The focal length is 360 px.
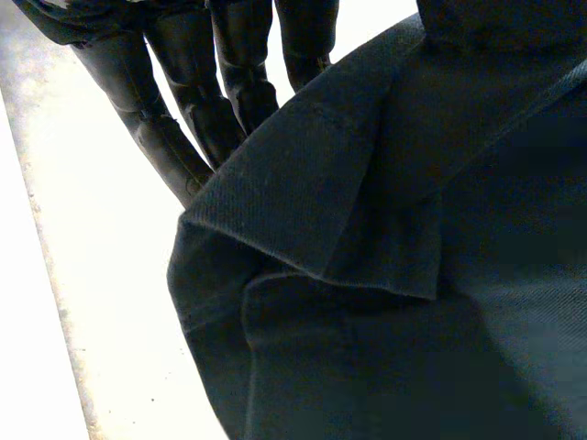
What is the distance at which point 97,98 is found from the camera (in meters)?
0.815

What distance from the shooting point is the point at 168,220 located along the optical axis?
737 mm

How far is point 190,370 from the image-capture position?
0.631 metres

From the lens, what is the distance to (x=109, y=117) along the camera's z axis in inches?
31.57

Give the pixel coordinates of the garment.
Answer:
[367,238]

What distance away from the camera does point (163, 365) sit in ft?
2.089

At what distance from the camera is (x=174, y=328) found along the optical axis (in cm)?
66.6
